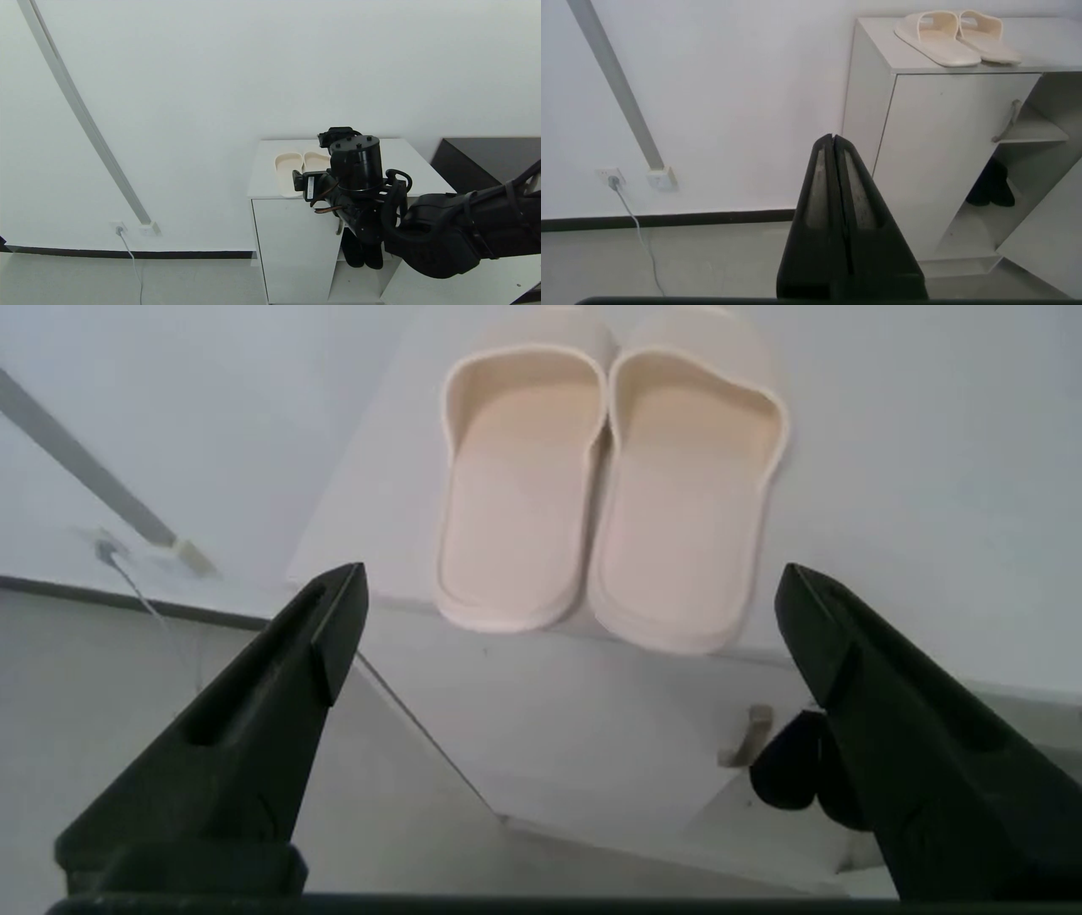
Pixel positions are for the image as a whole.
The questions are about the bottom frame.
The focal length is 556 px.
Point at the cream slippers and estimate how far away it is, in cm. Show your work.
Location: (526, 492)
Endpoints: (447, 461), (597, 475)
Size in the image = sqrt((597 - 447)^2 + (475 - 461)^2) = 151 px
Actual size: about 8.9 cm
Distance = focal length * actual size / size in the image = 556 * 8.9 / 151 = 32.8 cm
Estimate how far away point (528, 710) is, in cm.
41.1
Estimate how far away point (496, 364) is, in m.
0.331
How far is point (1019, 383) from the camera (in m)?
0.345
